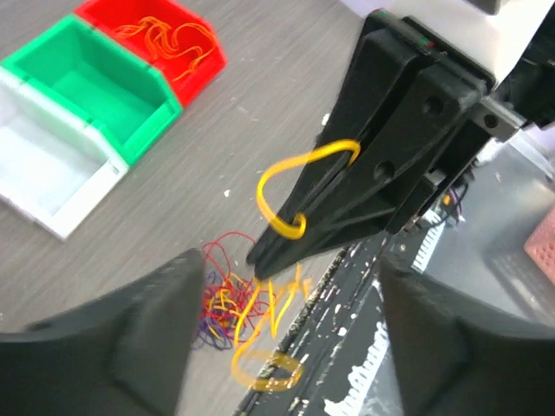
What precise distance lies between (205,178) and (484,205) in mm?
525

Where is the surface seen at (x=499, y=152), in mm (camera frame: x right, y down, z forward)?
(467, -116, 764)

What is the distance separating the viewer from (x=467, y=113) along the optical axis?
0.473 feet

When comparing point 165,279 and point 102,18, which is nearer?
point 165,279

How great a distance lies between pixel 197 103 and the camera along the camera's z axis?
60.8 centimetres

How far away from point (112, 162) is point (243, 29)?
0.366 meters

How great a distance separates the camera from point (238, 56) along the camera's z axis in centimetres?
66.5

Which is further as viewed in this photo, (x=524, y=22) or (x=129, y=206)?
(x=129, y=206)

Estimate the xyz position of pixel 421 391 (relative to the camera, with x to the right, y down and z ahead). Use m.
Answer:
(0.038, 0.048, 0.096)

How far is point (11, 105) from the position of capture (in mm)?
498

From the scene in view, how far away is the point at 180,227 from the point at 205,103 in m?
0.213

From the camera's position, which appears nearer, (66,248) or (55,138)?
(66,248)

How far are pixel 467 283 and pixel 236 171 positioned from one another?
1.431 ft

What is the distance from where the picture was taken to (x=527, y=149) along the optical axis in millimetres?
785

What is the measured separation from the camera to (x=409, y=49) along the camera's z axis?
0.144 meters

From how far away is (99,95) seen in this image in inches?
22.24

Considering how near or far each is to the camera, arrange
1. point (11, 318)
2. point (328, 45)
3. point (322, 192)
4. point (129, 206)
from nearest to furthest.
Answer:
point (322, 192) → point (11, 318) → point (129, 206) → point (328, 45)

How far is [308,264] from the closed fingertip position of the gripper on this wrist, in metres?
0.422

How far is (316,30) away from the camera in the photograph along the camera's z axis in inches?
29.22

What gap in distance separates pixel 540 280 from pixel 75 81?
85.9 cm

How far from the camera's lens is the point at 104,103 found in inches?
22.16

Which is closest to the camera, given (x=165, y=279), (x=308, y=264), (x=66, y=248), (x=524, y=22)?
(x=165, y=279)

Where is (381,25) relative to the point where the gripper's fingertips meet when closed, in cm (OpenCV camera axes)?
(3.8, -9.3, 0.1)

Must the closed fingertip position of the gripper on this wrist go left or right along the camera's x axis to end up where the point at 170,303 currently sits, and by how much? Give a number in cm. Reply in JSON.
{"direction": "left", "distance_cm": 3.6}

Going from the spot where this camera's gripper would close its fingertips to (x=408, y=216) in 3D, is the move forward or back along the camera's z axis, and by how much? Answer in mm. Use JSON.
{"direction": "forward", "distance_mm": 45}

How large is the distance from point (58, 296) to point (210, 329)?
18.6 cm

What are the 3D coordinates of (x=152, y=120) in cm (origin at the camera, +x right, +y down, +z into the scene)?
(-17.2, -12.1, 52.5)
